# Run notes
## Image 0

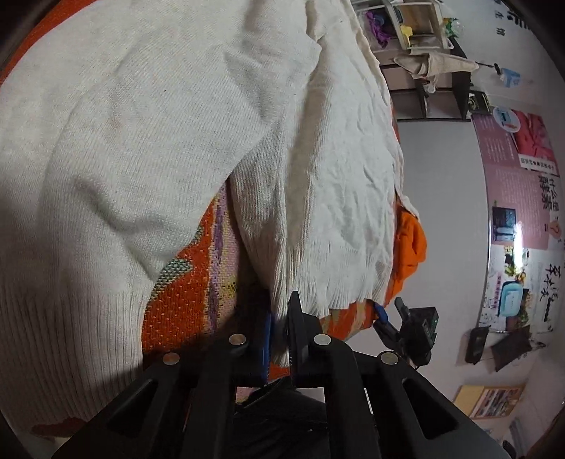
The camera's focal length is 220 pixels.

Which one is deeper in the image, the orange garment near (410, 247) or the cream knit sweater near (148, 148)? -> the orange garment
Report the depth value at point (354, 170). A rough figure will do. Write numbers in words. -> nine inches
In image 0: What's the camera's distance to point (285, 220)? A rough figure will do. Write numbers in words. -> five inches
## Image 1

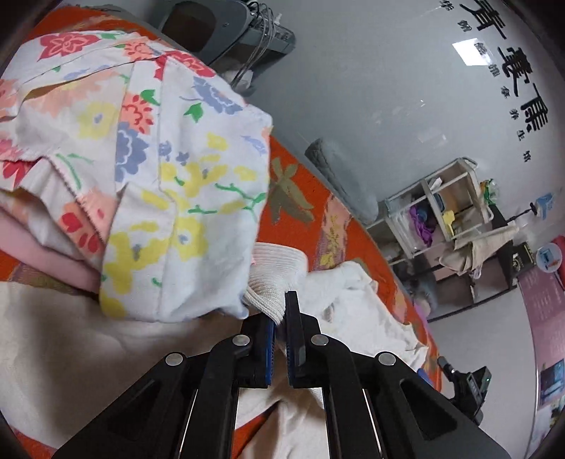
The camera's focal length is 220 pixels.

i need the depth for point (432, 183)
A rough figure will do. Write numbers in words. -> thirty-three inches
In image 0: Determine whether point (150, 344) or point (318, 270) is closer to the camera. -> point (150, 344)
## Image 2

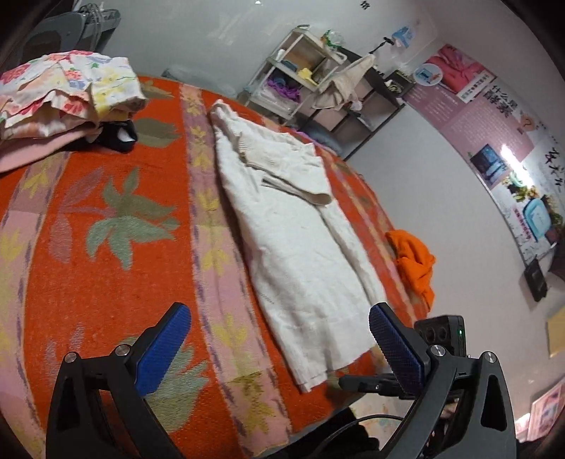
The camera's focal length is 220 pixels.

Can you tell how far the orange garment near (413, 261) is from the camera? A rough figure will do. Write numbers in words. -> twenty-two inches
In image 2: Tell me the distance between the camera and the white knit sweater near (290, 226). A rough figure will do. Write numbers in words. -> fourteen inches
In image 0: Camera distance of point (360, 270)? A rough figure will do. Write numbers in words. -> ten inches
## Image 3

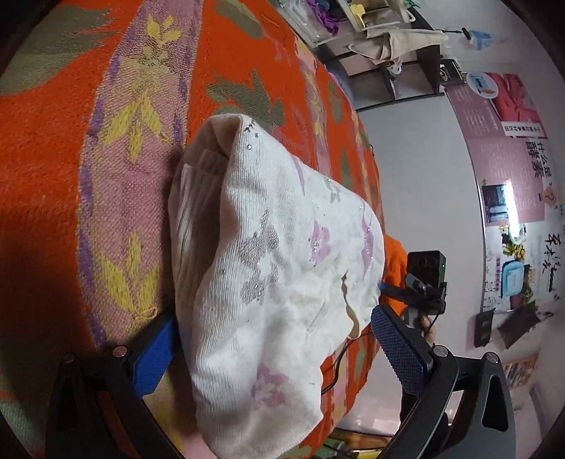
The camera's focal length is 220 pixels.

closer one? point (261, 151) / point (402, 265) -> point (261, 151)
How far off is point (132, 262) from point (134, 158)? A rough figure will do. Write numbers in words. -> two inches
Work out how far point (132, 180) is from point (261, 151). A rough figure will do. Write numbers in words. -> three inches
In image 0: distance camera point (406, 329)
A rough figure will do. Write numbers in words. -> fourteen inches
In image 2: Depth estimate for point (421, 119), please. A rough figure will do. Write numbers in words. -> forty-four inches
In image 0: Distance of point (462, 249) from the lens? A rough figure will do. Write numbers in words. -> thirty-eight inches
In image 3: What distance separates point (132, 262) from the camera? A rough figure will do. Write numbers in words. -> three inches
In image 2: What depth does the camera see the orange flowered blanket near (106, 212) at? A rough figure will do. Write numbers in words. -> seven inches
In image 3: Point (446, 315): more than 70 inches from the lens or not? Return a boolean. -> false
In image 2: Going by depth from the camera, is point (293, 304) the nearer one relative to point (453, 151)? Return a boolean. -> true
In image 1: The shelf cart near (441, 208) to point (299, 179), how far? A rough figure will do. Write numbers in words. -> thirty-six inches
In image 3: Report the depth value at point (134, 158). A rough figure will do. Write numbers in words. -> four inches
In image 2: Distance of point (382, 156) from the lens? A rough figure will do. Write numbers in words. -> fifty-four inches
